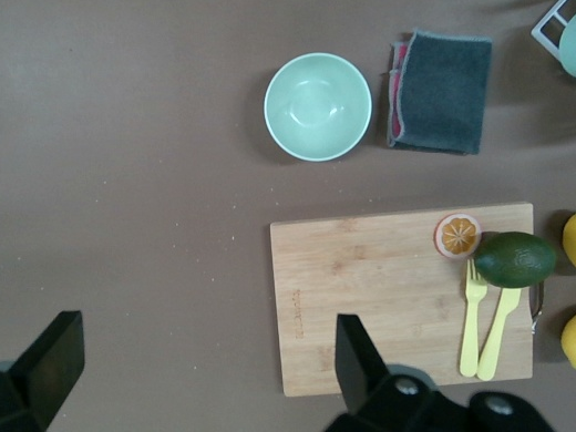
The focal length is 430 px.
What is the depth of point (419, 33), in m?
0.501
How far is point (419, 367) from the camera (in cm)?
56.0
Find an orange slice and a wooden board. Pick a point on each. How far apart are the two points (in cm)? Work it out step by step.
Orange slice: at (456, 237), depth ~ 53.3 cm
Wooden board: at (376, 268), depth ~ 54.4 cm
Gap across the image ~ 10.6 cm
Depth gap = 54.4 - 53.3 = 1.1 cm
Total distance = sqrt(gap across the image**2 + depth gap**2) = sqrt(10.6**2 + 1.1**2) = 10.7 cm
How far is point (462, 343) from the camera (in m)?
0.554
